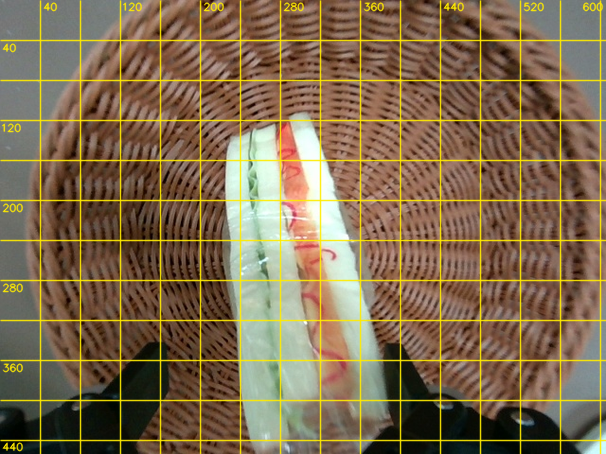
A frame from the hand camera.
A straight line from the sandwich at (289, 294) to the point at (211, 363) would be 0.125 metres long.
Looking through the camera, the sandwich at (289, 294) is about 0.137 metres away.
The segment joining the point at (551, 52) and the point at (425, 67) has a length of 0.058 metres.
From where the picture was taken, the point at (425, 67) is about 0.201 metres away.
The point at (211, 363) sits 0.232 metres from the camera.
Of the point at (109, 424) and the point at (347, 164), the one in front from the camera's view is the point at (109, 424).
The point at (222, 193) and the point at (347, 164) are 0.076 metres apart.
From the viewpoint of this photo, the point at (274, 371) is 0.126 metres away.
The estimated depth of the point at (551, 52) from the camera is 0.172 metres.
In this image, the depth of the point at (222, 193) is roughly 0.215 metres.
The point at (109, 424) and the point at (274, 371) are 0.051 metres apart.
